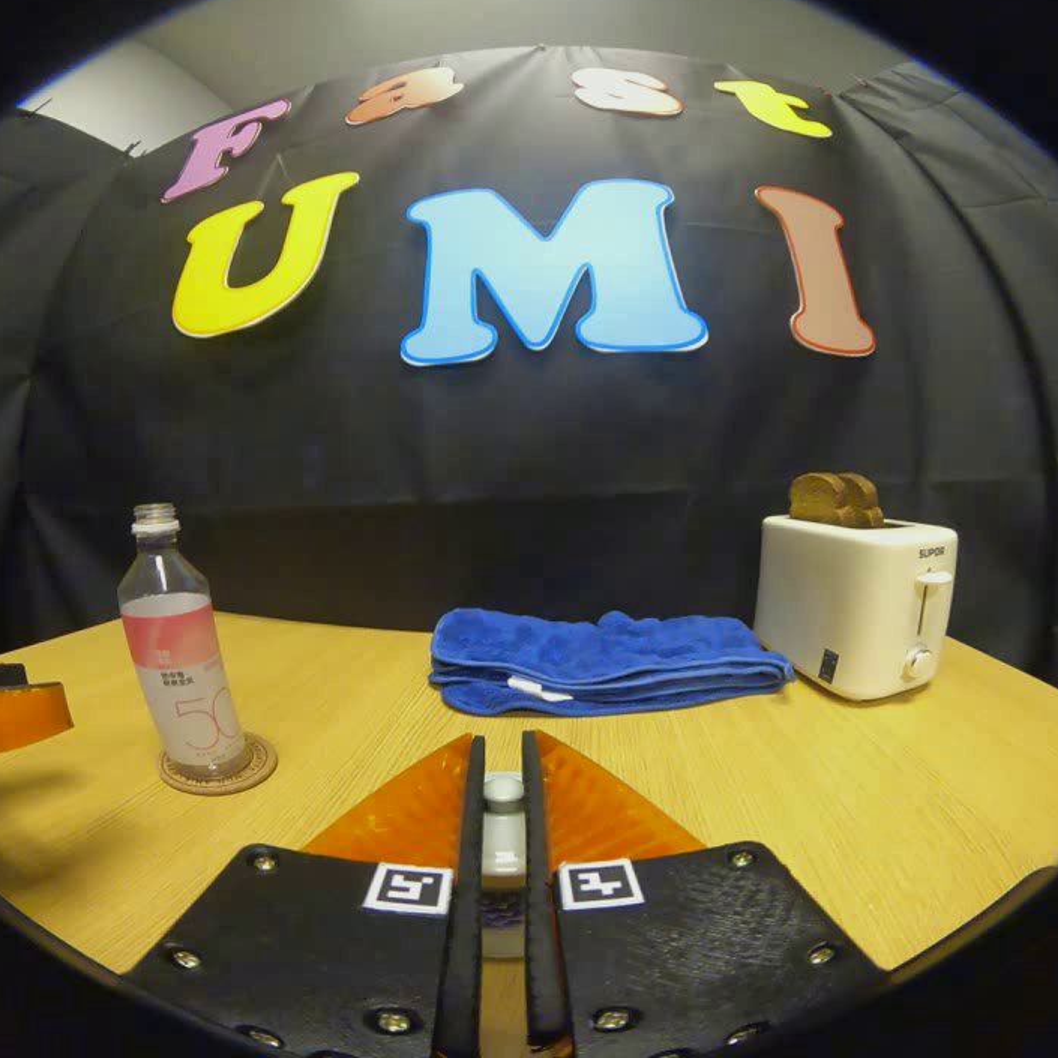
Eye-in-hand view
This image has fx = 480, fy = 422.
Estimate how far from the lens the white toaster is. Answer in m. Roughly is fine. From the viewpoint of this photo, the white toaster is 0.31 m away.
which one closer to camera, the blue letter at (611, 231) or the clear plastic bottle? Between the blue letter at (611, 231) and the clear plastic bottle, the one that comes first in depth is the clear plastic bottle.
